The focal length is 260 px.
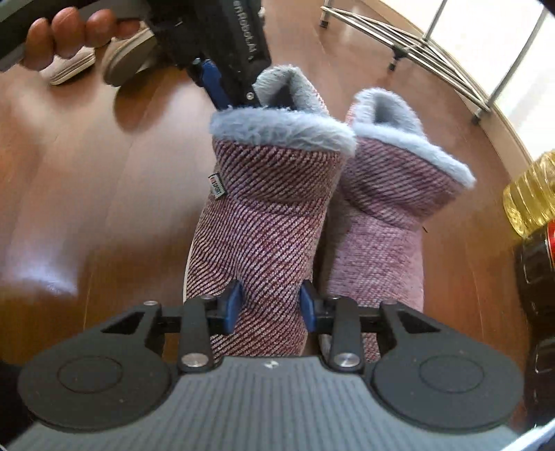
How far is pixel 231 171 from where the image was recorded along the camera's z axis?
130mm

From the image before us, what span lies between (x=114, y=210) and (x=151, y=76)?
0.868ft

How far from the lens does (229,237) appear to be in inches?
5.18

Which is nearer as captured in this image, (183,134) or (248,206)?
(248,206)

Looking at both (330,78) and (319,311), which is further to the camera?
(330,78)

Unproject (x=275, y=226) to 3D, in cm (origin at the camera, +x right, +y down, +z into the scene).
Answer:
(0.4, 0.2, 12.7)

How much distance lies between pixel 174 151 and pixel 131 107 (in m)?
0.123

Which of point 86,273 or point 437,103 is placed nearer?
point 86,273

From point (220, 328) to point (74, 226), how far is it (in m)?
0.221

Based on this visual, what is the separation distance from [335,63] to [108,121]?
43.9cm

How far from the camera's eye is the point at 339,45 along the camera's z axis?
503 millimetres

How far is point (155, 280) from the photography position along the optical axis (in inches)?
7.99

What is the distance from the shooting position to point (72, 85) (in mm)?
320

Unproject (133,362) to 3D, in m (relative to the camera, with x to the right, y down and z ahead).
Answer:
(-0.034, 0.035, 0.051)

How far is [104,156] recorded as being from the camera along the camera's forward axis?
0.254 metres

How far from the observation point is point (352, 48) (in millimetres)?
511

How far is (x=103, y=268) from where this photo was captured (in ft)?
0.649

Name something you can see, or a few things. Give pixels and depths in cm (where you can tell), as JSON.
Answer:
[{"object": "held pink slipper boot", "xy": [263, 222], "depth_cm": 12.7}, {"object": "small woven tag", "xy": [216, 186]}]
